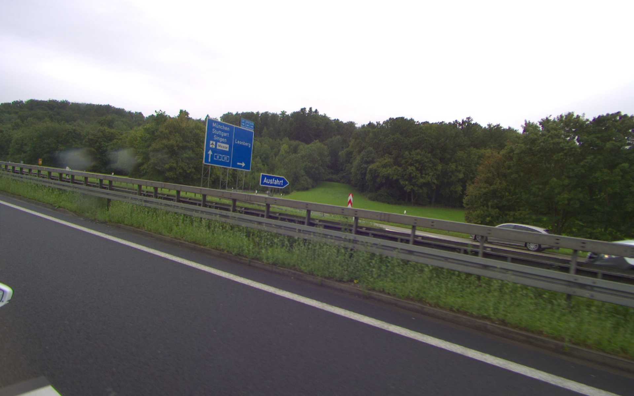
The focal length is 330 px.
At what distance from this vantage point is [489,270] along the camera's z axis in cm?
563

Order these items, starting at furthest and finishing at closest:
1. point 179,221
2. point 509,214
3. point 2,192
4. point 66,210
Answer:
point 509,214 → point 2,192 → point 66,210 → point 179,221

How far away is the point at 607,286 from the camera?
4.83 meters

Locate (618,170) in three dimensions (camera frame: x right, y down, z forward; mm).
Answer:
(18301, -2161, 19893)

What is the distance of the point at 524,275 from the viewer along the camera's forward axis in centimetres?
543

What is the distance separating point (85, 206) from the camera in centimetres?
1292

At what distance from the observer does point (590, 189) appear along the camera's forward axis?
908 inches

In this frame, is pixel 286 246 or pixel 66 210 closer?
pixel 286 246

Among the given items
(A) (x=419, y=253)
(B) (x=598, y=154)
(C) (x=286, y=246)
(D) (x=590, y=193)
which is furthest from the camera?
(D) (x=590, y=193)

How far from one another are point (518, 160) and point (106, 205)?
86.1ft

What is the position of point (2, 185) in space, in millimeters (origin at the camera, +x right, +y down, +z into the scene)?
(-16797, -1075, 17334)

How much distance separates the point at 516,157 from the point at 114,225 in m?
26.0

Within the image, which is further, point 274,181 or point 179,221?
point 274,181

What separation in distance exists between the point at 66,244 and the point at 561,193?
31701 mm

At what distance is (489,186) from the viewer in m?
26.4

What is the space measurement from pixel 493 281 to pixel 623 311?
1.81 m

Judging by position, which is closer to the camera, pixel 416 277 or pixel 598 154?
pixel 416 277

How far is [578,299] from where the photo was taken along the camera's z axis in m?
5.87

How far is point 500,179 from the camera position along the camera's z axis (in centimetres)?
2736

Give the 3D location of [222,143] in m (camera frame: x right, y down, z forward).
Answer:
(-9.25, -5.85, 31.29)

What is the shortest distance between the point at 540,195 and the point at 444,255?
27208 millimetres

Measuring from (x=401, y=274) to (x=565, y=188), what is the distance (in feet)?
75.9

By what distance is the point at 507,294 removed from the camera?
561 centimetres
